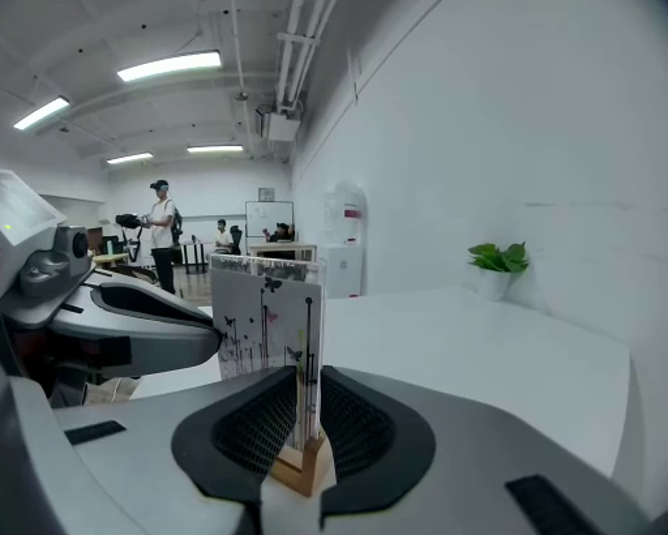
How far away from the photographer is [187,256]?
158.29 inches

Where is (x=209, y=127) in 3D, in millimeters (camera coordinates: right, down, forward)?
(-2492, -2918, 3093)

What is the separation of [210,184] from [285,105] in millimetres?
3069

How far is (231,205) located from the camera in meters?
4.333

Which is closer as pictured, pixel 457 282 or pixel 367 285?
pixel 457 282

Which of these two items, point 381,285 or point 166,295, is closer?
point 166,295

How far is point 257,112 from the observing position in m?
2.399

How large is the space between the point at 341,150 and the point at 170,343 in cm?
201.3

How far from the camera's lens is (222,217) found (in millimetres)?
4322

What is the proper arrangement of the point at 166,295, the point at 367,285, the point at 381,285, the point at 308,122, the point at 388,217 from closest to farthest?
the point at 166,295 < the point at 388,217 < the point at 381,285 < the point at 367,285 < the point at 308,122

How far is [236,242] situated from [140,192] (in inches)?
123.24

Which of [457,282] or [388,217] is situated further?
[388,217]

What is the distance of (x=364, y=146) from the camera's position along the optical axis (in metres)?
1.333

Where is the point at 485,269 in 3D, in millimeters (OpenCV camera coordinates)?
(469, 5, 538)

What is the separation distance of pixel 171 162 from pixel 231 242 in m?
2.774

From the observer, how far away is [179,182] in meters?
3.851

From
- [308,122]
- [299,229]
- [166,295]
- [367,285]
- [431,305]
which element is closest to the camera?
[166,295]

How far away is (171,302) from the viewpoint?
125 mm

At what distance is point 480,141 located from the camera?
1.841 feet

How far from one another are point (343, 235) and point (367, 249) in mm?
202

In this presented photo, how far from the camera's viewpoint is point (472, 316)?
440 mm

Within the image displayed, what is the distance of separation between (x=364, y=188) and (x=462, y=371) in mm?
1367

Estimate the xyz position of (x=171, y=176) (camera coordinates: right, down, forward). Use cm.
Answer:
(-402.1, -231.9, 376.5)
